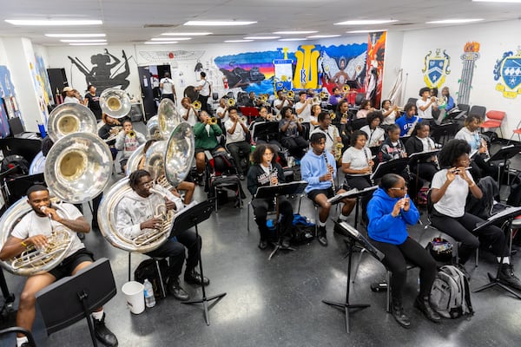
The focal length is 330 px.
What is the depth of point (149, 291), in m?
3.52
